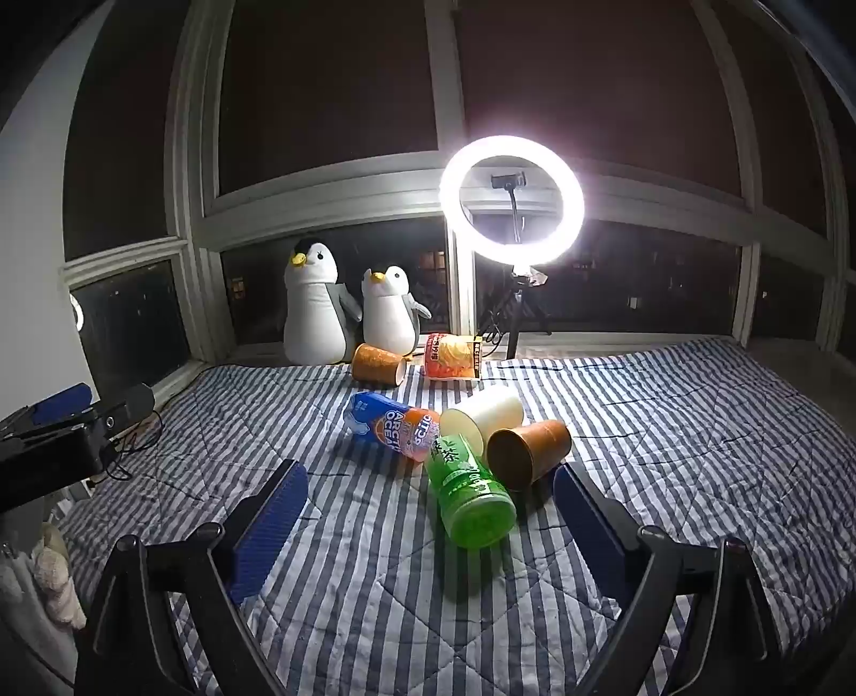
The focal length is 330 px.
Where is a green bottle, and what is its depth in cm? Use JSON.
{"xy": [476, 508], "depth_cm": 27.0}
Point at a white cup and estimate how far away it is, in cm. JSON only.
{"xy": [491, 409], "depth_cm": 40.2}
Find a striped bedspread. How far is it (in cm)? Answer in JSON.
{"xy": [709, 448], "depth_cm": 34.7}
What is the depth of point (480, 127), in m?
0.588
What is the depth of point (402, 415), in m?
0.411
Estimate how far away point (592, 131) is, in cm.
55.6
